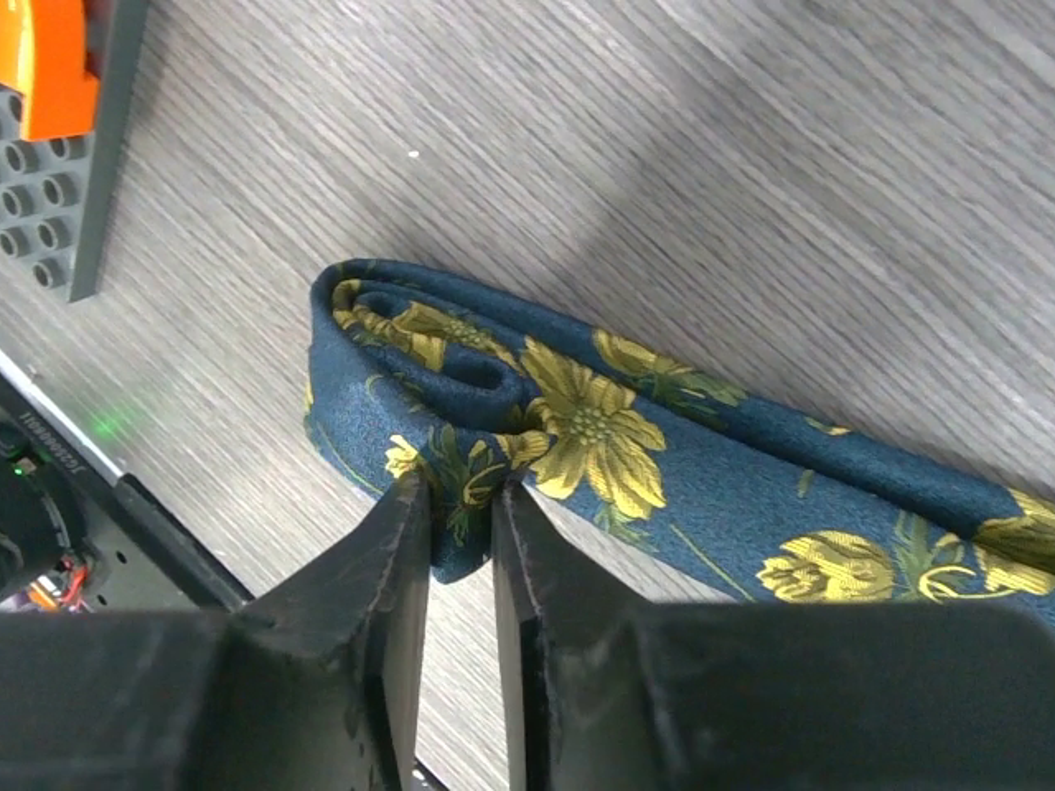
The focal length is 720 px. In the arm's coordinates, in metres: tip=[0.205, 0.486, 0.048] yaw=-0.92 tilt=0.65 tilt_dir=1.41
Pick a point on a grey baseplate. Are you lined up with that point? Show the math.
Grey baseplate: at (28, 190)
Going straight down, the gripper lands at: (525, 427)
Gap right in the image ≈ -0.159 m
Gap up in the image ≈ 0.050 m
Image right, in the arm's axes = (cos(yaw), sin(yaw)) = (cos(-0.92), sin(-0.92)) = (0.606, -0.796)
Image up, in the arm's axes = (-sin(yaw), cos(yaw)) = (0.796, 0.606)
Move = gap right × image right + gap up × image up = -0.159 × (0.606, -0.796) + 0.050 × (0.796, 0.606) = (-0.057, 0.157) m
New position = tip + move = (0.205, 0.486) + (-0.057, 0.157) = (0.148, 0.643) m
Distance to move = √((-0.057)² + 0.157²) = 0.167 m
Lined up (within 0.02 m)? 0.167 ≥ 0.02, so no
